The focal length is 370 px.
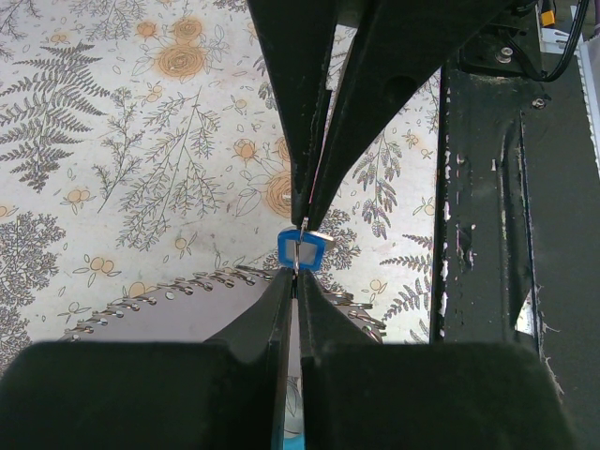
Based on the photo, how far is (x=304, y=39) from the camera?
8.2cm

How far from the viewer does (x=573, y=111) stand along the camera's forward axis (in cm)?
30.3

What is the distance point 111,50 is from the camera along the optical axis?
332mm

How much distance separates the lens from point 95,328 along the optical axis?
0.547ft

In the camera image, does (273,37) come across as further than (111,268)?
No

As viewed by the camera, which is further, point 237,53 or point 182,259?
point 237,53

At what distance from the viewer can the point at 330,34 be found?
80 mm

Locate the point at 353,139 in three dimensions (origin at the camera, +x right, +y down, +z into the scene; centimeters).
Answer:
(1.5, -2.7, 10.8)

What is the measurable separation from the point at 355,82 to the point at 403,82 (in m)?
0.011

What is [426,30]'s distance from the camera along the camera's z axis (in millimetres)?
72

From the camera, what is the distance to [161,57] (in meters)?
0.329

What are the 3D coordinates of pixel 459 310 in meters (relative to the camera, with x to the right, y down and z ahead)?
(0.104, 0.054, 0.240)

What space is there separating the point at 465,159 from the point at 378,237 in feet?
0.329

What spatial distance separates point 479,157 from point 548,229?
0.242 ft

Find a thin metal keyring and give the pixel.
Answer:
[296, 256]

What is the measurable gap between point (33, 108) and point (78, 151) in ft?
0.214

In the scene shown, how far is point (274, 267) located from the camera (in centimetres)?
25.1

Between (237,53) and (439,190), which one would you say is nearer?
(439,190)
